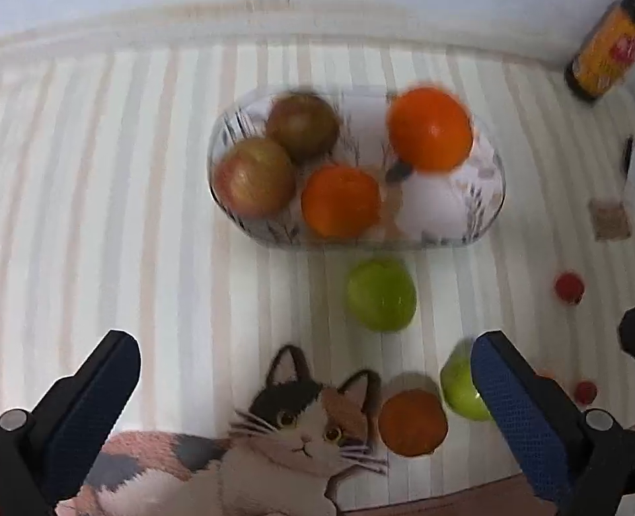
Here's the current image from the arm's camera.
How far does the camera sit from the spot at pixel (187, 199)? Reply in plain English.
Measured from the camera, the spot at pixel (187, 199) is 34.4cm away.
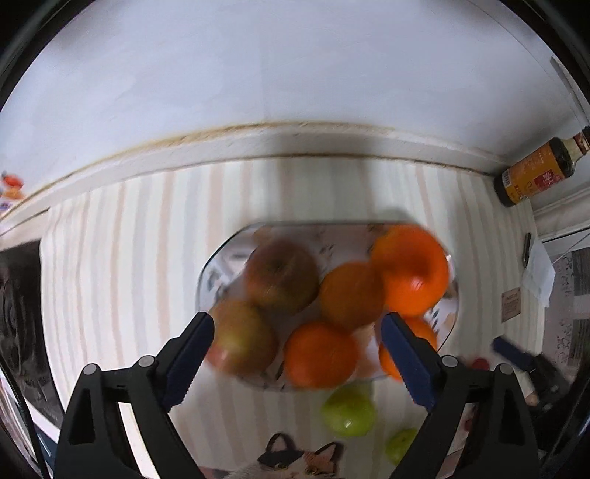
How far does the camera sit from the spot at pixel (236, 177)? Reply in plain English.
Measured from the camera, the spot at pixel (236, 177) is 24.0cm away.
